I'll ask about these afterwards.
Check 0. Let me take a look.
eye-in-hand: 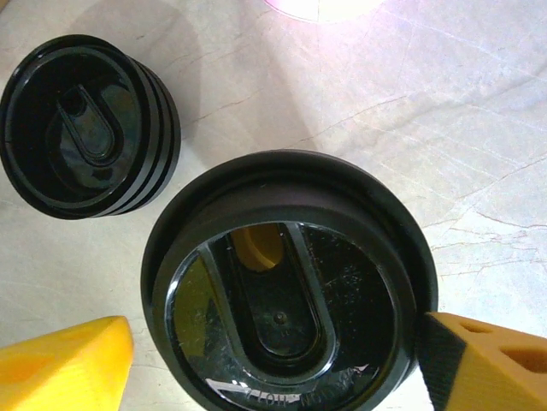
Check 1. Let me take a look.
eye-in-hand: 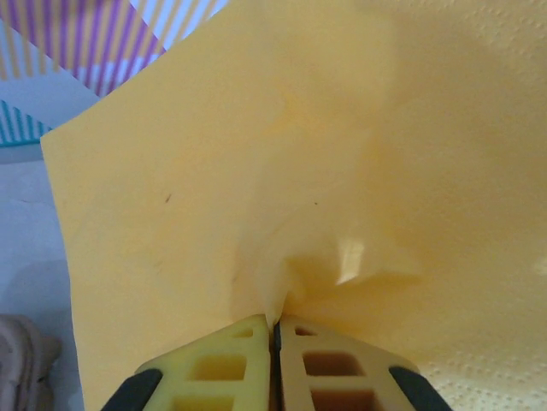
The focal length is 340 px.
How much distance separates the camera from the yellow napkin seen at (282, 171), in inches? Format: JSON {"answer_in": 4.5}
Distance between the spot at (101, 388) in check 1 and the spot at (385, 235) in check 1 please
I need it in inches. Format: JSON {"answer_in": 4.9}
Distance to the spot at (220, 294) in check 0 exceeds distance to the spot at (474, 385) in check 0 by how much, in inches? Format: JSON {"answer_in": 0.8}
